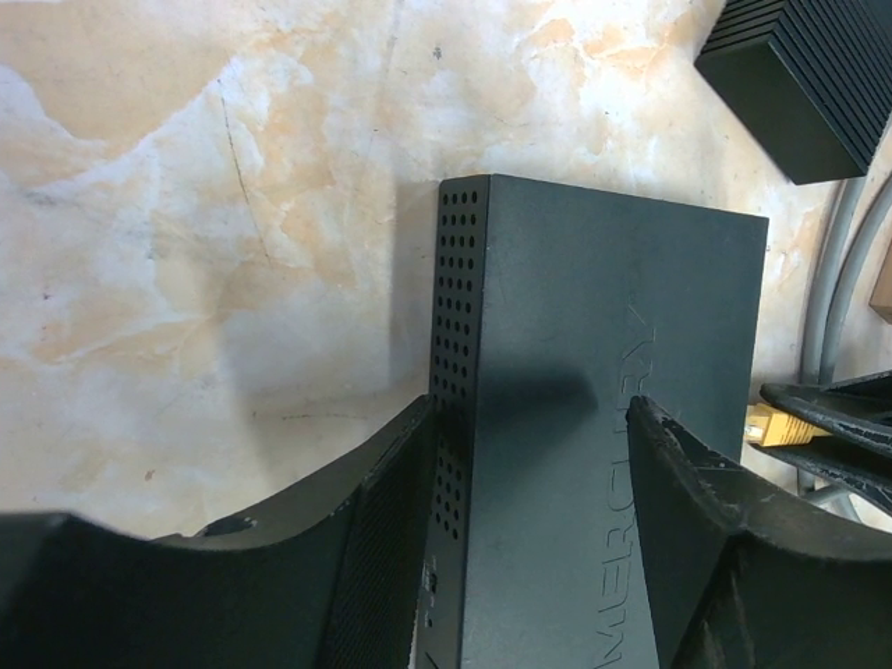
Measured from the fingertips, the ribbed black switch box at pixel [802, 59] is 0.134 m away.
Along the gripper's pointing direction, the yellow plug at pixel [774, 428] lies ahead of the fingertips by 0.031 m.
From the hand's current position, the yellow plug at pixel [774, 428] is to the right.
